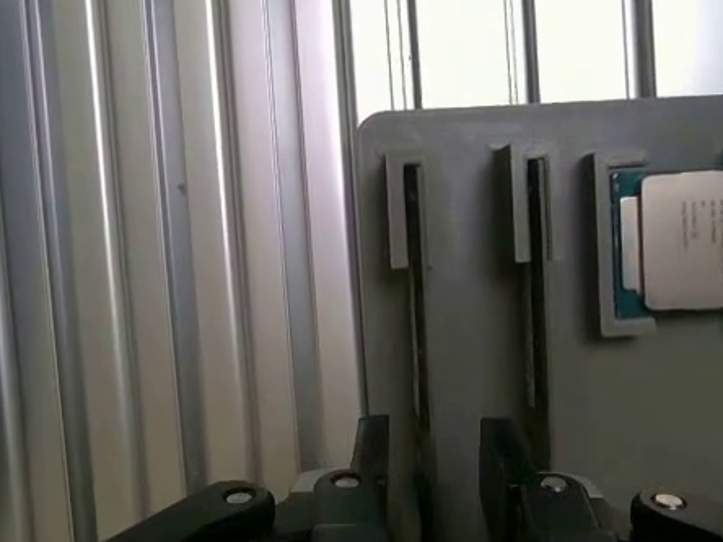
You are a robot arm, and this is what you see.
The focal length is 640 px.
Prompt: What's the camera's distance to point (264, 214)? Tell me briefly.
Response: 0.222 meters.

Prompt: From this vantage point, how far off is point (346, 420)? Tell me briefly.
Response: Maybe 0.223 meters.

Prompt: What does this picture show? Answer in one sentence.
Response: A black two-fingered gripper is in front of a grey holder with narrow slots and a computer processor, set against a ridged metallic surface.

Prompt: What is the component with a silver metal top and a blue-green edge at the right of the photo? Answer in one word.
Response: CPU

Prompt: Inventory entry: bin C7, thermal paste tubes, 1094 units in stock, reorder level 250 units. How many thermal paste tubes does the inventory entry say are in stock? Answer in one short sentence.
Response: There are 1094 units in stock.

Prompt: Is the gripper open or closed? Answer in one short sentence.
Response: The gripper is open.

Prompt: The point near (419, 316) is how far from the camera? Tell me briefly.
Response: 0.212 meters, roughly.

